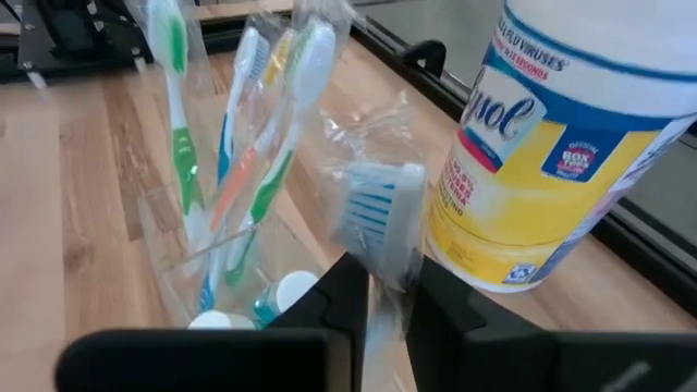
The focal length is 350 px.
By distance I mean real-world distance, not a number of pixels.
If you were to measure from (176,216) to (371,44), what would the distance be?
389mm

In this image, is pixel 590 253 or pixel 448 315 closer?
pixel 448 315

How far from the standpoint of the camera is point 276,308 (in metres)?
0.154

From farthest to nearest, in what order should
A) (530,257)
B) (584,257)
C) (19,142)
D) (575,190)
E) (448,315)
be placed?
1. (19,142)
2. (584,257)
3. (530,257)
4. (575,190)
5. (448,315)

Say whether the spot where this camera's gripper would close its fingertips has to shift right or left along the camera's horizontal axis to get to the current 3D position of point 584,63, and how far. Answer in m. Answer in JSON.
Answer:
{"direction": "right", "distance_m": 0.088}

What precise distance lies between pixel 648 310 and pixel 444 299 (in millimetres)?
298

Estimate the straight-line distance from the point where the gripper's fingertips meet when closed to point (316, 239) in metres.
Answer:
0.186

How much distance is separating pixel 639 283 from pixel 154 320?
37.0cm

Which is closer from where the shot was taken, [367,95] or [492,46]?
[492,46]

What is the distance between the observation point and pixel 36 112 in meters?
0.372

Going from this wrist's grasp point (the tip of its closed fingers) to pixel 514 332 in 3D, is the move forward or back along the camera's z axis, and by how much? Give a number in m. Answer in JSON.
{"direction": "back", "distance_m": 0.053}

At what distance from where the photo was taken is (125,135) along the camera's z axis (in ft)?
1.180

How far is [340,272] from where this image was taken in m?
0.083

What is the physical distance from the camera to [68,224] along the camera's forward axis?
0.280m

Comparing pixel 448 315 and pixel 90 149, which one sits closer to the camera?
pixel 448 315

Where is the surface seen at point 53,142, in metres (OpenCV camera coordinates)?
(-0.289, -0.054, 0.344)

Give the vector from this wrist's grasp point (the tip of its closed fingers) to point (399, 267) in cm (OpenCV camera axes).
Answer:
(0.2, -0.1, -2.2)

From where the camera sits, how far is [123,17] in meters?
0.441

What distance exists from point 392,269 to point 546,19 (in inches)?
5.42

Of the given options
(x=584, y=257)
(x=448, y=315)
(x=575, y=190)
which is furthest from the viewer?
(x=584, y=257)

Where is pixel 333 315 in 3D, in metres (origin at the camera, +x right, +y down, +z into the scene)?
(-0.003, 0.021, 0.063)

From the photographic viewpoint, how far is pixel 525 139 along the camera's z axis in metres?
0.180

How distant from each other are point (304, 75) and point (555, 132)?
0.398 ft

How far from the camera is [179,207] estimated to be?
0.301 m

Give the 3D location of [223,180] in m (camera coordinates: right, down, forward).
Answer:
(-0.072, -0.010, 0.205)

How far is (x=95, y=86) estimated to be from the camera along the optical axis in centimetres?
41.4

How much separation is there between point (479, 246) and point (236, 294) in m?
0.165
